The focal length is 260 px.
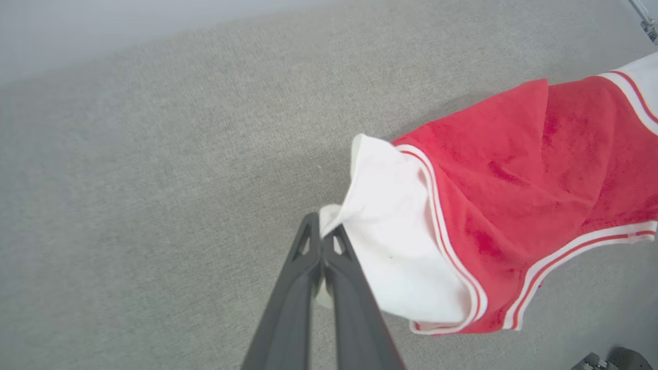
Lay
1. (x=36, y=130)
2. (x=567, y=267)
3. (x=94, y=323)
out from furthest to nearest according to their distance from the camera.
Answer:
(x=567, y=267) > (x=36, y=130) > (x=94, y=323)

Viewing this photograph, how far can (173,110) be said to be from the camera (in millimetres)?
249

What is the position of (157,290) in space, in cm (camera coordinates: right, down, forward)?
(-13.6, 8.4, 20.7)

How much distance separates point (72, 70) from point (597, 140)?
509 mm

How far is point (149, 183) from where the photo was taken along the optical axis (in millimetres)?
227

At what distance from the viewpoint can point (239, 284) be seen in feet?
0.707

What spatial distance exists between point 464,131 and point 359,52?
15.1cm

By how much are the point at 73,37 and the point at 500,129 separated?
0.522 meters

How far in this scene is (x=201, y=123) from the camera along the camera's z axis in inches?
9.74

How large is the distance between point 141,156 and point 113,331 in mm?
144

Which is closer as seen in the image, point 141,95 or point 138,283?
point 138,283

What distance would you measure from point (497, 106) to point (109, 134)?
353 millimetres

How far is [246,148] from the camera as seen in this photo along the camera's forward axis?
0.804 feet

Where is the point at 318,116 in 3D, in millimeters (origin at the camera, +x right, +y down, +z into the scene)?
(-10, -69, 263)

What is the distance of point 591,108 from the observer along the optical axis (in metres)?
0.228

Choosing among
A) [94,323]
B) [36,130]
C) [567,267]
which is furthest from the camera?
[567,267]

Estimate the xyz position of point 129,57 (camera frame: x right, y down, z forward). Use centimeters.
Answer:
(-21.1, -13.6, 26.5)

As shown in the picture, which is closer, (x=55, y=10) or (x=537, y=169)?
(x=537, y=169)

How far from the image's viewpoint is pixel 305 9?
0.297 meters

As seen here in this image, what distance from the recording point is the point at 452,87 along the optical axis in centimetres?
29.5

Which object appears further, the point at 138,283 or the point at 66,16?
the point at 66,16

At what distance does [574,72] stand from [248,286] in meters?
0.477

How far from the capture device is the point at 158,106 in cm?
24.9
